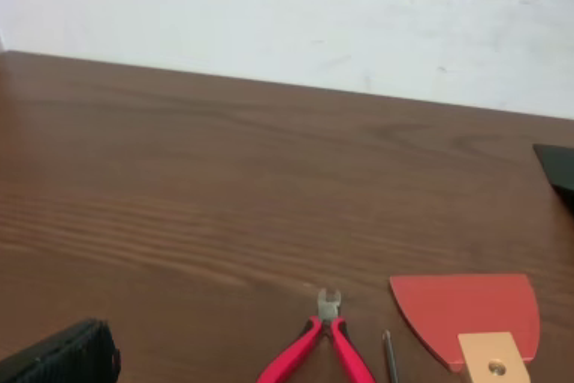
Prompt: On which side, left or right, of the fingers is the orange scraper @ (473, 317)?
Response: right

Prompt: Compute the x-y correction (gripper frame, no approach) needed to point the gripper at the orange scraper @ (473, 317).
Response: right by 74 millimeters, then down by 140 millimeters

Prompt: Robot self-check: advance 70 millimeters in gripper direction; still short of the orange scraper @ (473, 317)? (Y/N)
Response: Y

